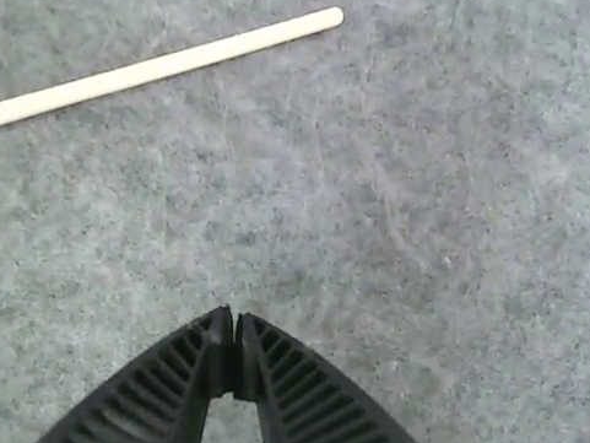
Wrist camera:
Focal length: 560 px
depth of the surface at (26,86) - 15cm
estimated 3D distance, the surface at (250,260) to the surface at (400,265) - 5cm
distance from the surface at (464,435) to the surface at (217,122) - 12cm
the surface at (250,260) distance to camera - 16cm
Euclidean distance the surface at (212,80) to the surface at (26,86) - 5cm
